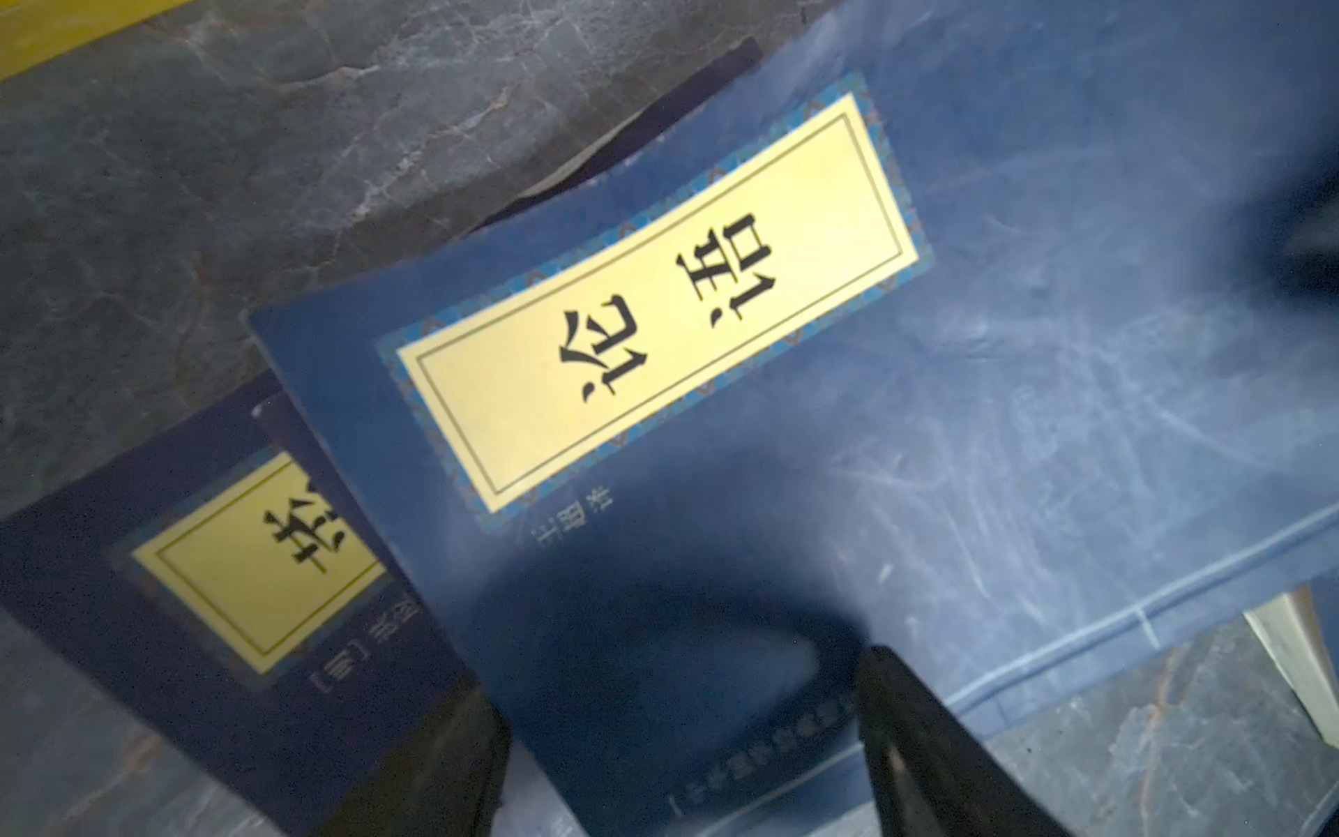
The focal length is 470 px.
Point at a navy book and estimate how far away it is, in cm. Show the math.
Location: (899, 373)
Endpoints: (748, 76), (1069, 694)
Size in pixels = sqrt((1069 - 748)^2 + (694 - 76)^2) = 696 px
Physical size: about 13.1 cm
Distance = focal length * physical size / size in pixels = 470 * 13.1 / 696 = 8.8 cm
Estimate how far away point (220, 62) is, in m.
0.118
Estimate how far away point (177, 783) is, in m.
0.107
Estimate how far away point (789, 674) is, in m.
0.096
